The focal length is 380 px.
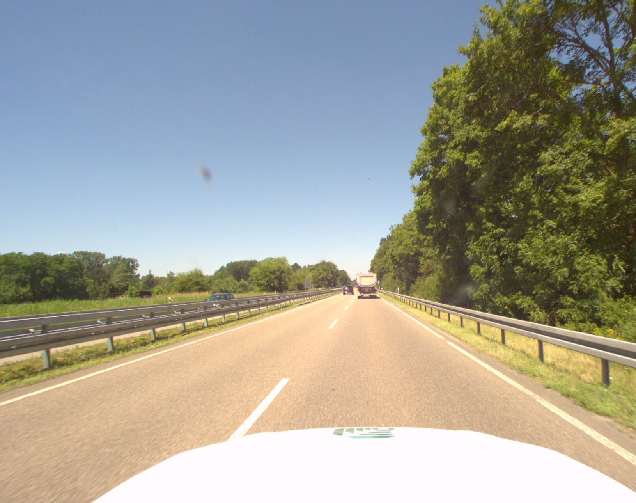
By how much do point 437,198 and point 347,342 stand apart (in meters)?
14.5

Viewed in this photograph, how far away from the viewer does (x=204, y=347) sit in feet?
33.9

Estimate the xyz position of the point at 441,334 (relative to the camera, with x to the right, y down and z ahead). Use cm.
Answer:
(400, 261, 1158)

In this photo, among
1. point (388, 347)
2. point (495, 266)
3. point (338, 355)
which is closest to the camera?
point (338, 355)

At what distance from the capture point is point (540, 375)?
5.63 m

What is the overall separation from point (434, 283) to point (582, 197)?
952 inches

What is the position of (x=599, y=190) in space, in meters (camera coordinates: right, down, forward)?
(7.86, -1.70, 9.90)

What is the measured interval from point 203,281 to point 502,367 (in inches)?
2452

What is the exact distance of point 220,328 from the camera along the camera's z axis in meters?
15.3

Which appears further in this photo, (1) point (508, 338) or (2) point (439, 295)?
(2) point (439, 295)

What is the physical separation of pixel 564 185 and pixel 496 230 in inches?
250

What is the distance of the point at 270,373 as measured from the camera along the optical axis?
22.2 feet

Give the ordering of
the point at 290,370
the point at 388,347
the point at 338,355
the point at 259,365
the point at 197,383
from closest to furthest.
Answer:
1. the point at 197,383
2. the point at 290,370
3. the point at 259,365
4. the point at 338,355
5. the point at 388,347

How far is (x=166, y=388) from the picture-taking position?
6025 mm

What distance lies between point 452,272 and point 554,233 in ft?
43.1

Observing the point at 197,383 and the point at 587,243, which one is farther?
the point at 587,243

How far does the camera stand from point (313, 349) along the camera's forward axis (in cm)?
924

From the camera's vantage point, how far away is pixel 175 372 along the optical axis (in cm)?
727

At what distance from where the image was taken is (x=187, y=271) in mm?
64845

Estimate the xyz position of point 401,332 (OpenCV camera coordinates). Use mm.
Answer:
(2864, 2687, 12262)

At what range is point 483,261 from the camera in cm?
1734

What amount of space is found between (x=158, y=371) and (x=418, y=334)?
7644mm

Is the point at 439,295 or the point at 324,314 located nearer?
the point at 324,314
